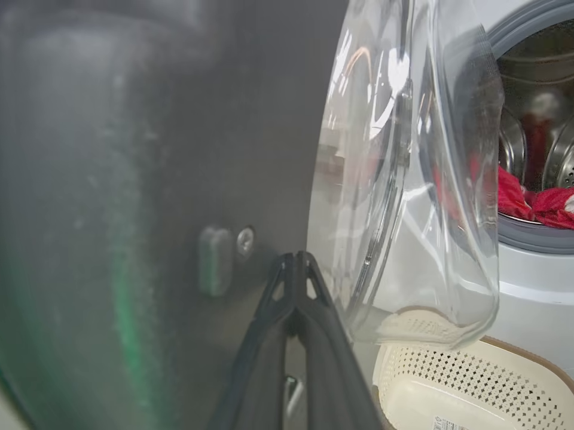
<question>Where along the depth axis is point column 406, row 392, counting from the camera?</question>
<answer>21 inches</answer>
<question>How far does point column 512, row 65 lie from the point of view of this shot?</question>
<answer>22 inches</answer>
<question>How far is point column 411, row 402 from me, looking through this camera?</question>
<answer>20 inches</answer>
<question>What's the range from the camera to point column 397, row 390?</question>
<answer>21 inches</answer>
<question>Can you tell how far point column 503, row 37 is from the camera?</question>
<answer>13 inches</answer>
